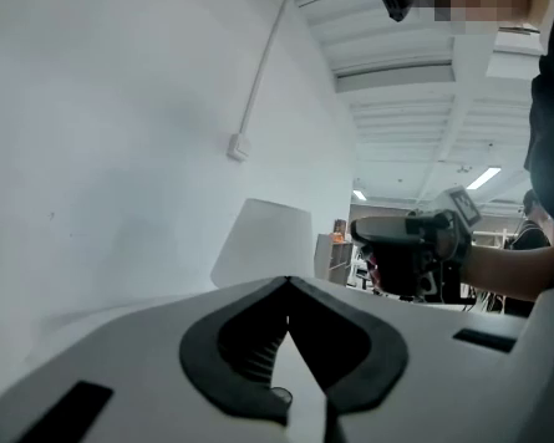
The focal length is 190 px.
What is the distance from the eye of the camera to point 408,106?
5.428ft

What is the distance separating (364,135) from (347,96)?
1.064 metres

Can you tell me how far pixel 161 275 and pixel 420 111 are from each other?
9.189ft

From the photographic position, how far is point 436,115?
5.330 ft

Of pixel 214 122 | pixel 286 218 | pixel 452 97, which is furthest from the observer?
pixel 452 97

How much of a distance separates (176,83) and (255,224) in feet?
1.780

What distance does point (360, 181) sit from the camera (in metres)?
4.682

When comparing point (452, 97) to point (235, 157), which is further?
point (452, 97)

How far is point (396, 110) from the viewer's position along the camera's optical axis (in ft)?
5.847

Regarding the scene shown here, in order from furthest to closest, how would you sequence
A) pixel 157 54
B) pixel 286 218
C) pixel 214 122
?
pixel 214 122, pixel 157 54, pixel 286 218

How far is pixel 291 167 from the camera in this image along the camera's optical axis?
42.75 inches

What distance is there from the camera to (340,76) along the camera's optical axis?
152.8 cm

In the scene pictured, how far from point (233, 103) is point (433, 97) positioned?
2.197 m

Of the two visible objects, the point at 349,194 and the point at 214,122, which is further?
the point at 349,194

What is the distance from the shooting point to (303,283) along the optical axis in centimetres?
10.6

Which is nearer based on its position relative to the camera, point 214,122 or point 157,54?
point 157,54

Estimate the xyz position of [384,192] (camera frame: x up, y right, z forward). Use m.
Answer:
(0.821, 3.301, 5.236)

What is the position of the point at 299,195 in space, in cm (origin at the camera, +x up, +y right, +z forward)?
(16.4, 14.5, 120.4)

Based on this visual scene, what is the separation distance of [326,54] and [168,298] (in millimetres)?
2096

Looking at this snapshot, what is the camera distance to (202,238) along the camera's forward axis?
0.670 m

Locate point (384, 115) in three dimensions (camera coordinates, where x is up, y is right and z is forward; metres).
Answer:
(1.334, 1.390, 1.950)

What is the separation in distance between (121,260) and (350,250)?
2029 millimetres

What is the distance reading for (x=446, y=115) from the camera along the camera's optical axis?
1550mm
